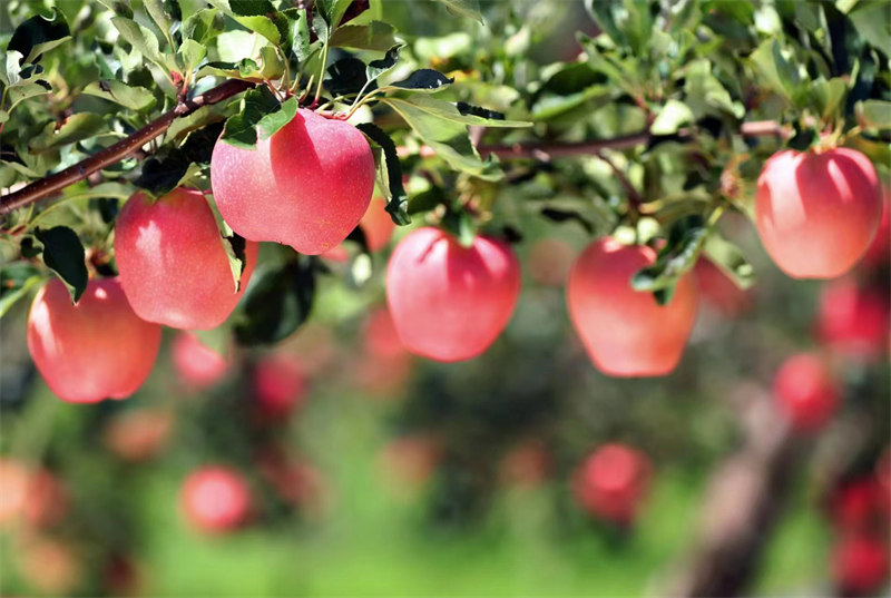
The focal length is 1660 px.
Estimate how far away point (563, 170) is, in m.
1.11
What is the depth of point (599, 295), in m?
1.10
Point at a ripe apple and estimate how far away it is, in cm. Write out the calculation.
Location: (296, 184)
Opposite edges: (214, 197), (373, 169)
Span in the image = √((373 - 214)² + (197 - 169)²) = 161 px
True span ≈ 8.2 cm
Depth = focal length · true span / span in the image = 1660 · 8.2 / 161 = 84.5 cm
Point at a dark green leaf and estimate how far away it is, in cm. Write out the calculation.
Location: (65, 257)
Opposite edges: (50, 228), (81, 294)
Span in the image = √((81 - 50)² + (294 - 228)²) = 73 px
True span ≈ 4.0 cm
Depth = focal length · true span / span in the image = 1660 · 4.0 / 73 = 91.0 cm
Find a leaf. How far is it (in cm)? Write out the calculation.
Location: (390, 174)
Opposite edges: (374, 125), (405, 224)
Span in the image = √((405 - 374)² + (224 - 125)²) = 104 px
True span ≈ 5.5 cm
Depth = focal length · true span / span in the image = 1660 · 5.5 / 104 = 87.8 cm
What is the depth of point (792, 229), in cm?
98.5
